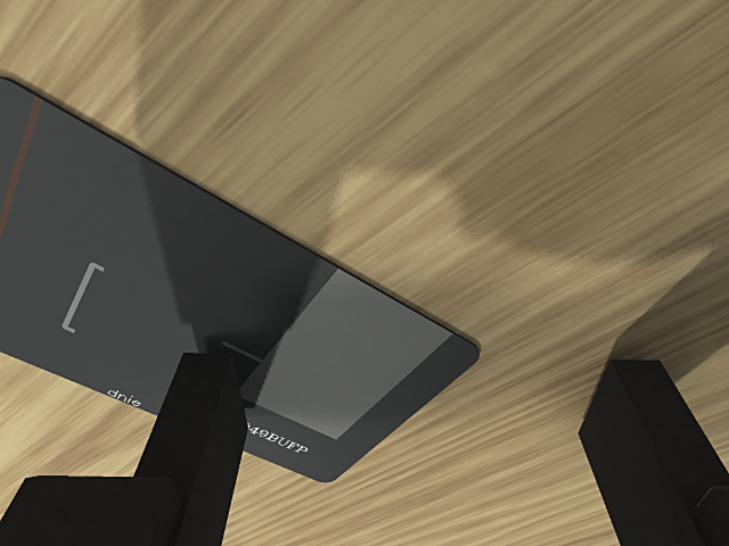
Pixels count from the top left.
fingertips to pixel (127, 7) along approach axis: 5 mm.
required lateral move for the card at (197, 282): Left.
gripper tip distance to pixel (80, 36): 77 mm.
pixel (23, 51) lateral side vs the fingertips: Left.
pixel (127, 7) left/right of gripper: Left.
